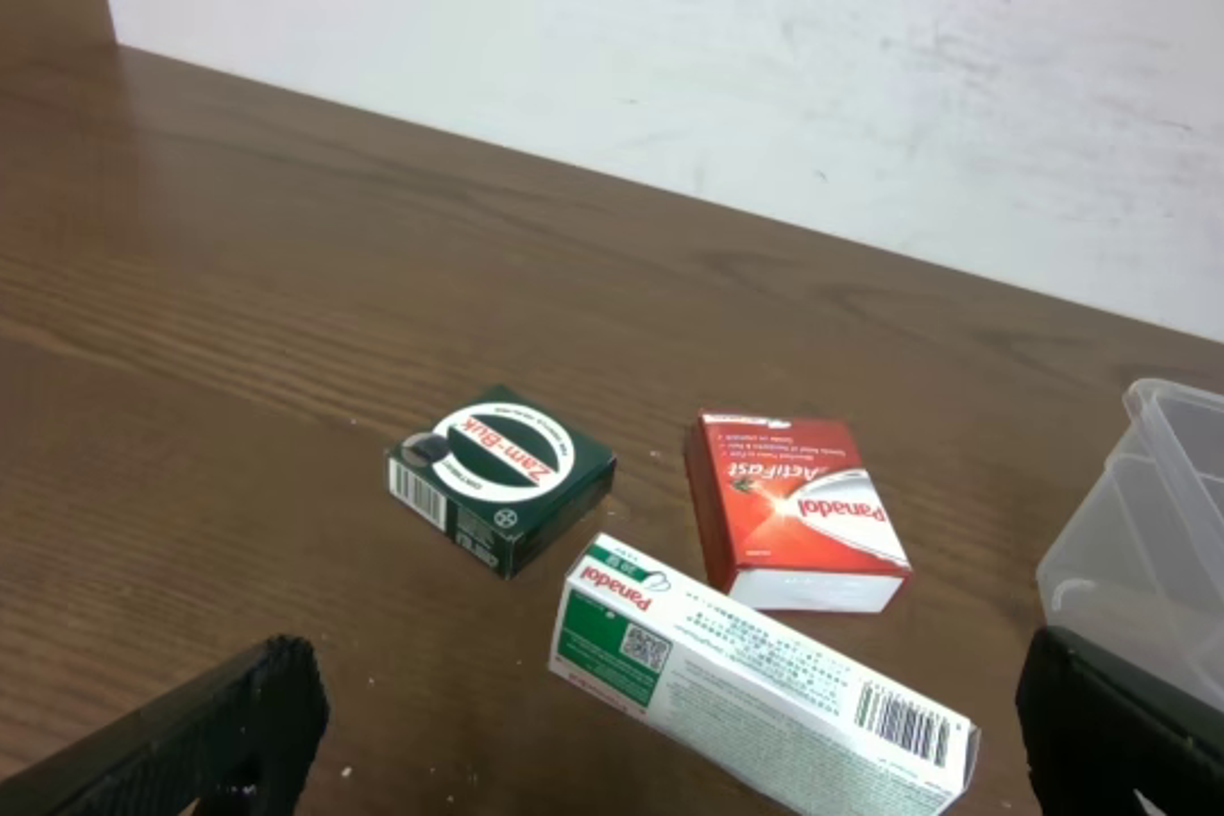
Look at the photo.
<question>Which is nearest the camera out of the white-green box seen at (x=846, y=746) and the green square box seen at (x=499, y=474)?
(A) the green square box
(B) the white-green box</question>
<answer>B</answer>
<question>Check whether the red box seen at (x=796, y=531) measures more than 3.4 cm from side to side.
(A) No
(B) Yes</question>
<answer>B</answer>
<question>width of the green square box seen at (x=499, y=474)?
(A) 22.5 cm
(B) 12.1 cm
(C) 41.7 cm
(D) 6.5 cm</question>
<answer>D</answer>
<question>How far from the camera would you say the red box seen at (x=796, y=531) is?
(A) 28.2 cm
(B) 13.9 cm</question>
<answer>A</answer>
